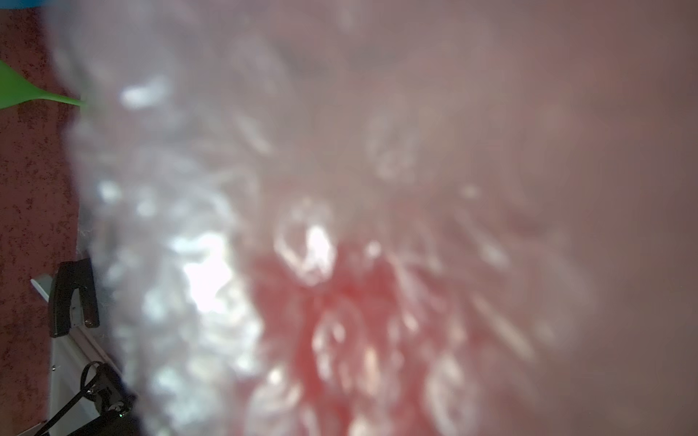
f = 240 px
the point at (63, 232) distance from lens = 458 millimeters
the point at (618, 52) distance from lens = 117 millimeters
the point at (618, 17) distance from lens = 117 millimeters
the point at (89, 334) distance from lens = 406 millimeters
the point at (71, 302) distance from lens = 371 millimeters
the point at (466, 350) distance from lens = 150 millimeters
